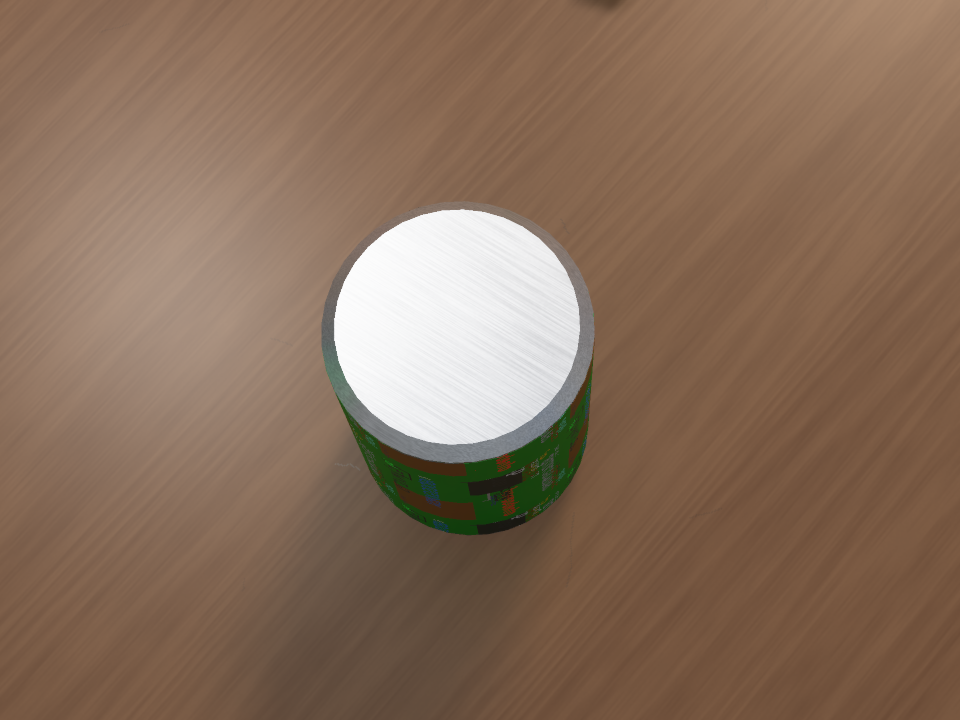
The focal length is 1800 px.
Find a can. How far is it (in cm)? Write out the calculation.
Position in the image: (463, 364)
Endpoints: (347, 420), (592, 311)
Size in the image = √((592 − 347)² + (420 − 311)²) = 268 px
Physical size ≈ 7.2 cm
Depth = focal length × physical size ÷ size in the image = 1800 × 7.2 ÷ 268 = 48.4 cm
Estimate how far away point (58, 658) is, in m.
0.57
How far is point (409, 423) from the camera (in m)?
0.47
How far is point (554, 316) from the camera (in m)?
0.48
